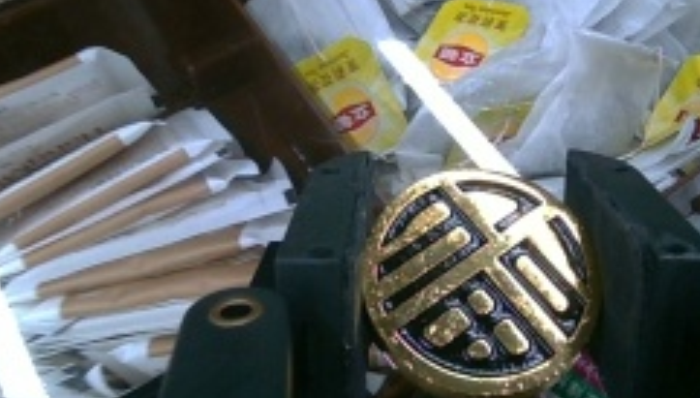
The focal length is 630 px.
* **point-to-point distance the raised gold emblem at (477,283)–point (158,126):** 4.2 inches.
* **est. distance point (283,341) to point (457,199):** 1.4 inches.
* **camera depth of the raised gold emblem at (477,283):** 3.2 inches.
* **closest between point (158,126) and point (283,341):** Point (283,341).
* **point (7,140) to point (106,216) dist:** 1.3 inches.
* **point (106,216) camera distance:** 6.1 inches.
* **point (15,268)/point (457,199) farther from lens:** Point (15,268).
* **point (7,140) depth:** 6.4 inches.
